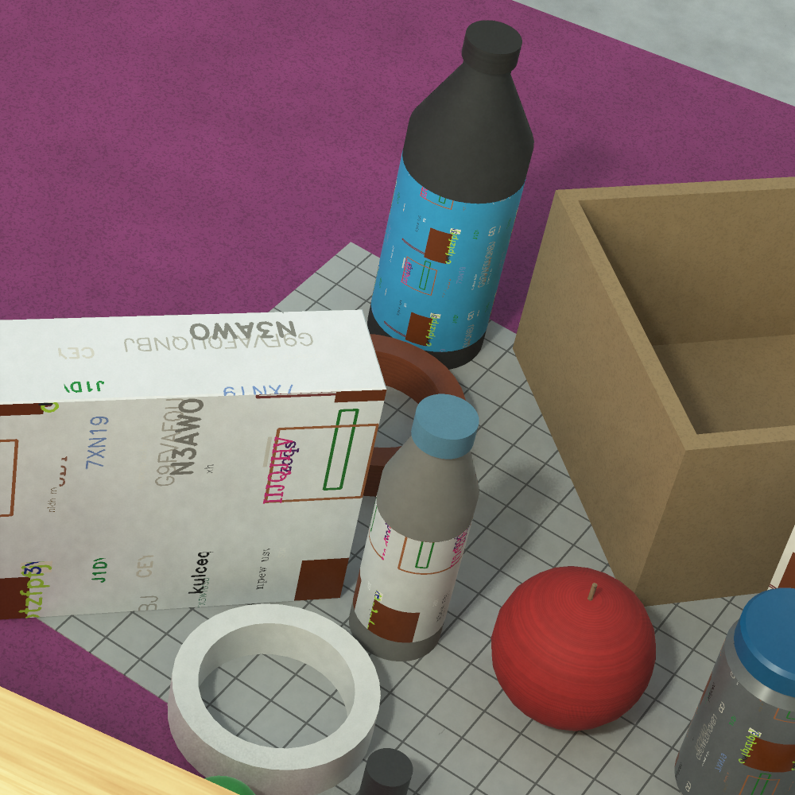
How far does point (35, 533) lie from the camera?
1079mm

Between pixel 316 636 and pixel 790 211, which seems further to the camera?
pixel 790 211

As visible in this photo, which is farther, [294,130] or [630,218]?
[294,130]

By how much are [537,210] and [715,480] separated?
13.28 inches

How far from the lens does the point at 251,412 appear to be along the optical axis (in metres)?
1.052

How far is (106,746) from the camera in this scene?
0.514m

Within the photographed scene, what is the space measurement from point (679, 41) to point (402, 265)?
1.823 metres

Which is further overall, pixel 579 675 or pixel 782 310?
pixel 782 310

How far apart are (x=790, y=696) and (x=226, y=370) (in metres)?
0.298

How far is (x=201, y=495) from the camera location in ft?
3.562

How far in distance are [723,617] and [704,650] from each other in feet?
0.091

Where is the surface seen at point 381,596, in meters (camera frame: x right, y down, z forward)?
(-0.008, 0.098, 1.113)

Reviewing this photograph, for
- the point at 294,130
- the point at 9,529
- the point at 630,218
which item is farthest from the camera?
the point at 294,130

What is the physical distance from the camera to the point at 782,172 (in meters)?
1.495

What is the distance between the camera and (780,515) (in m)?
1.172

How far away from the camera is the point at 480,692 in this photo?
1.136m

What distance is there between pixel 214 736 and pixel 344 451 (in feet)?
0.487

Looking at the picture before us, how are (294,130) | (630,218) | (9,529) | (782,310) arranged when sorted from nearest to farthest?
(9,529) → (630,218) → (782,310) → (294,130)

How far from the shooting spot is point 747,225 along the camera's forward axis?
1292 millimetres

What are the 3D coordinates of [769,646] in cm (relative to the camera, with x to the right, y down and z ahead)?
(16.9, 11.3, 102.7)

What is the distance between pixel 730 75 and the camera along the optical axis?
296.1 cm

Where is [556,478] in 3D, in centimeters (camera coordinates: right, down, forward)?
(8.8, 4.5, 125.4)

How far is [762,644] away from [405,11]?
2.198 ft
